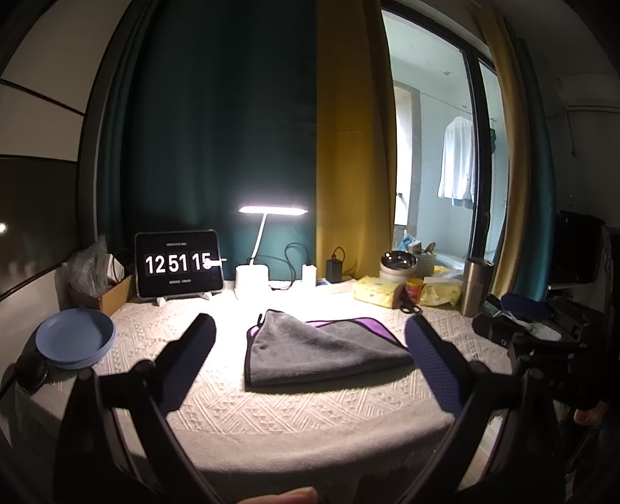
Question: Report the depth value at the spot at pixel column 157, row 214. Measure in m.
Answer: ~0.597m

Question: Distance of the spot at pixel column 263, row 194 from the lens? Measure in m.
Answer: ~0.666m

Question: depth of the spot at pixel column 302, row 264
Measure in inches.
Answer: ~29.4in

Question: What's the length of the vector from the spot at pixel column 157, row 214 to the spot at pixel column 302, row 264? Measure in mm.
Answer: ~482mm

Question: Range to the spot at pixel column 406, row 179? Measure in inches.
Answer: ~94.1in

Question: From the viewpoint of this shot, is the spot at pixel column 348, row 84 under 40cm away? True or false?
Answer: false

